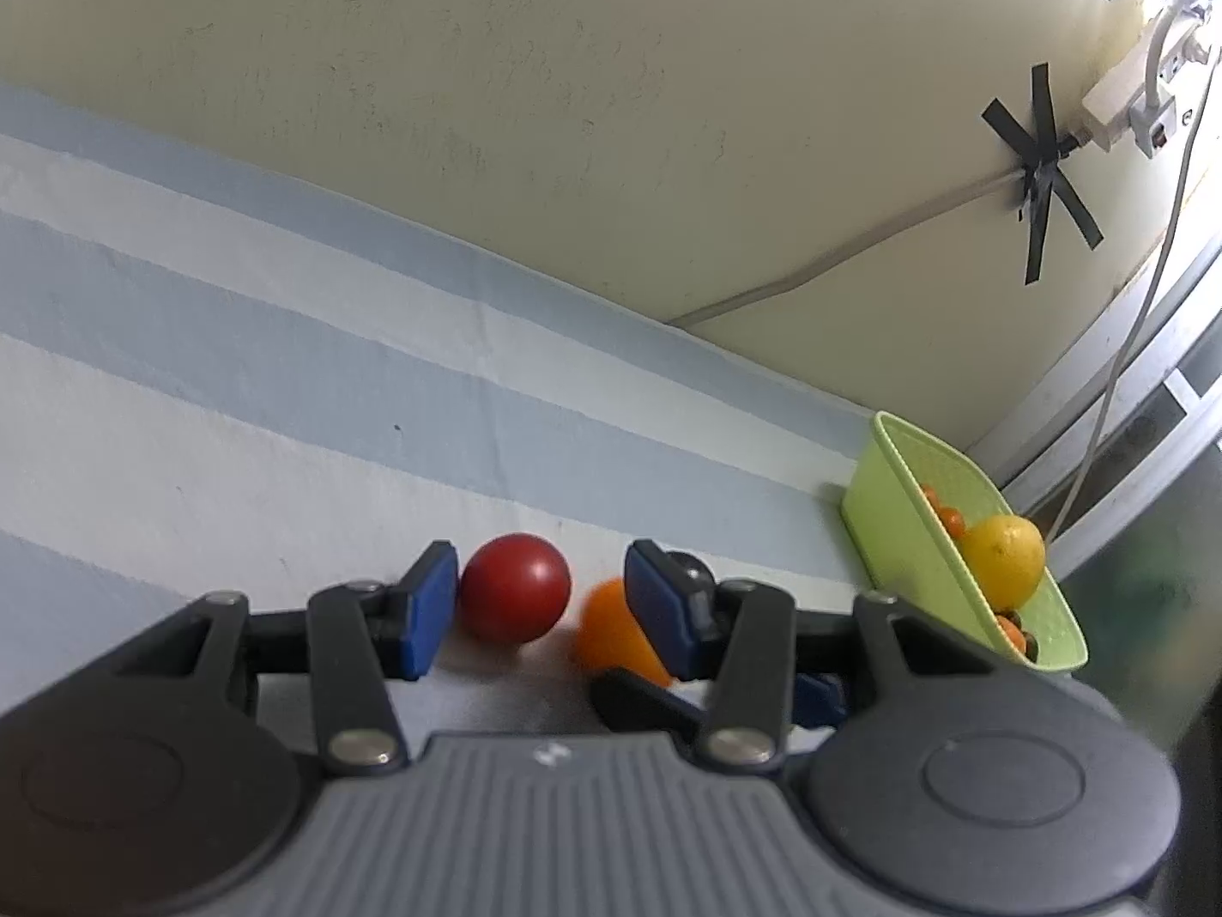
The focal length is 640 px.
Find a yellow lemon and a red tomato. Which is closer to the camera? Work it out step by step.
Yellow lemon: pixel (1005, 551), depth ≈ 29.9 cm
Red tomato: pixel (514, 586), depth ≈ 15.4 cm
Comparison: 15.4 < 29.9
Closer: red tomato
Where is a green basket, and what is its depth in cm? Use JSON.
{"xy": [910, 555], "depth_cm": 27.6}
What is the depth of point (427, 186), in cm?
32.6
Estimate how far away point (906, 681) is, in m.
0.066
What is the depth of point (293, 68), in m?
0.266
